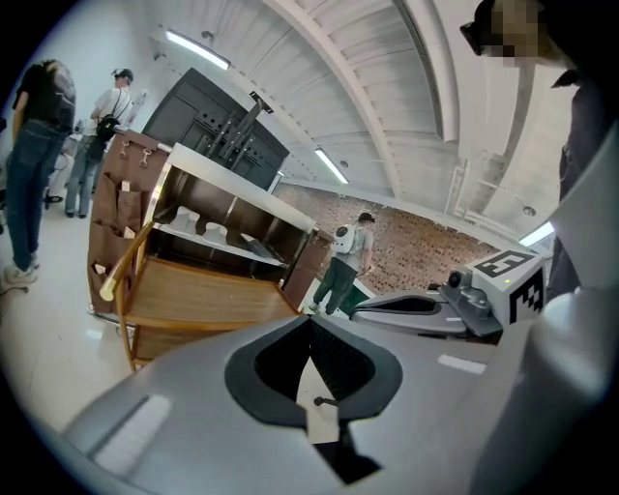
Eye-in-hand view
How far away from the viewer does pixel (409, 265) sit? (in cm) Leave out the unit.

273.2

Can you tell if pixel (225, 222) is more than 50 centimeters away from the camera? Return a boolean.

True

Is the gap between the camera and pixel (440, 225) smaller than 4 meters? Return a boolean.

True

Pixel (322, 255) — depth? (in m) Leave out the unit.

1.027

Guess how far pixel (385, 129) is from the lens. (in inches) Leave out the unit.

67.6

